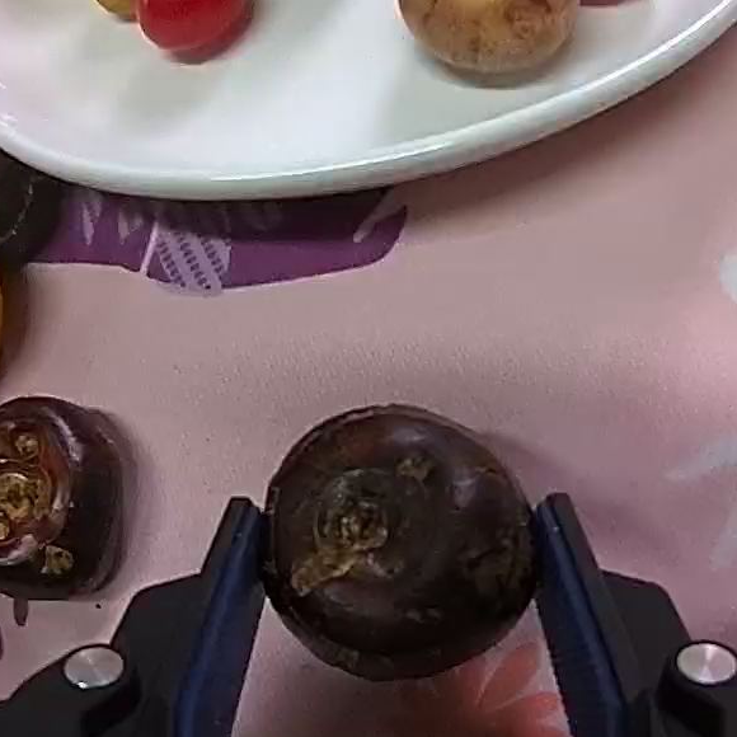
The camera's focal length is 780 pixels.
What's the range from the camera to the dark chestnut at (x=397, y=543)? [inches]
About 4 inches
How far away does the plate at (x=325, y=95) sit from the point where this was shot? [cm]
About 19 centimetres
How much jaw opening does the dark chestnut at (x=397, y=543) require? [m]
About 0.04 metres
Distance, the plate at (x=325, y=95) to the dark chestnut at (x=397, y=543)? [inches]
About 5 inches
